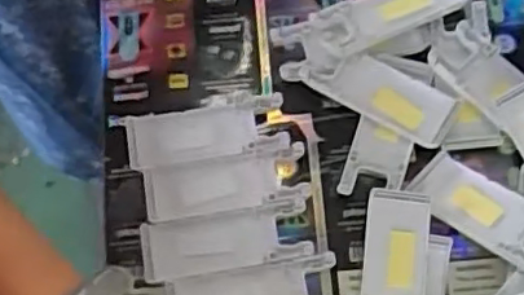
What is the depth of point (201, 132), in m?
0.503
